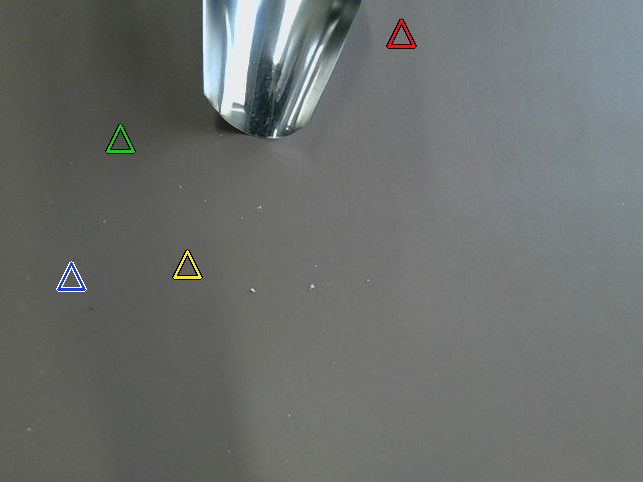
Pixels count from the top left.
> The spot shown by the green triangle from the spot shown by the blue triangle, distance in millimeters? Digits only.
96
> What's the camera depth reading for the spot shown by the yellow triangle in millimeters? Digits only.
310
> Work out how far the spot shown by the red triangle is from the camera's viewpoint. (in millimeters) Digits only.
316
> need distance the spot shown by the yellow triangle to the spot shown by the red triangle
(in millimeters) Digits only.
212
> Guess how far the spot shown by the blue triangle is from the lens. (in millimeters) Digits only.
306
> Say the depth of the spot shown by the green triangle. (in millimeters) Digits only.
307
